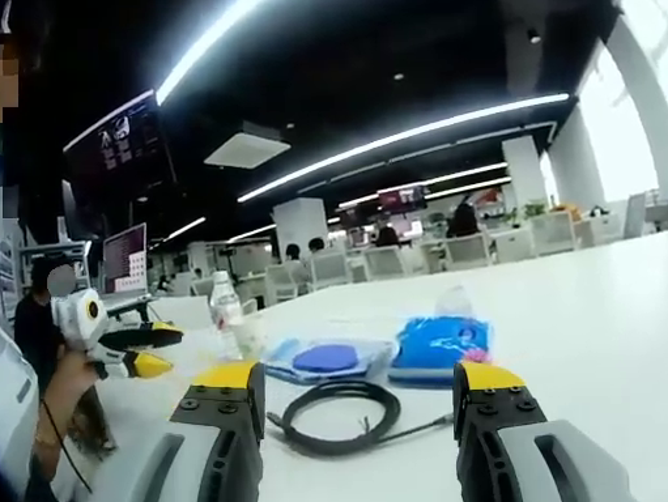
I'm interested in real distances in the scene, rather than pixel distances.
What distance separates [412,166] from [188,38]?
4336mm

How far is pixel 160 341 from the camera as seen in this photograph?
0.998 feet

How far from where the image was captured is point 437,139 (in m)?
4.317

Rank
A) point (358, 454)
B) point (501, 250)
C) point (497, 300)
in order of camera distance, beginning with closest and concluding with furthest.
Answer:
point (358, 454) → point (497, 300) → point (501, 250)

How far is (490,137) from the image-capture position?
13.779ft

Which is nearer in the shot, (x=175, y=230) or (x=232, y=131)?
(x=232, y=131)

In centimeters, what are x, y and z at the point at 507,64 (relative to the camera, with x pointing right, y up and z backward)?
(212.4, 231.9, -235.5)

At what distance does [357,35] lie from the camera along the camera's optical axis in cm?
207.5

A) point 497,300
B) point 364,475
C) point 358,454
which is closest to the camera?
point 364,475

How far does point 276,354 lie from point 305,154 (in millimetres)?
4416

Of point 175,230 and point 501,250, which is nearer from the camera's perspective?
point 501,250

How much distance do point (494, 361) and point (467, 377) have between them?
0.954ft

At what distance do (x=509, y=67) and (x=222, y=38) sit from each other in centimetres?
330.4

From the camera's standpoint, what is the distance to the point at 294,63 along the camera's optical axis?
7.809ft

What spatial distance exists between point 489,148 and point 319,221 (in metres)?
3.561

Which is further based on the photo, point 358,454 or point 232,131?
point 232,131

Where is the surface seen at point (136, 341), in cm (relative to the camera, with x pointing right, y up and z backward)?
(-27.1, -12.5, -29.3)

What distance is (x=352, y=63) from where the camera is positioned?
2.491 metres

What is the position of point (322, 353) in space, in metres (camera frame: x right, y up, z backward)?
(-0.021, -0.173, -0.446)

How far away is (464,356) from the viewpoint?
0.935ft

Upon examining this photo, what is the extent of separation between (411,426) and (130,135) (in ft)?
3.640

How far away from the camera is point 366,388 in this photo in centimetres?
31.0

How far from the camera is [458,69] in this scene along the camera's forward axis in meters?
2.600
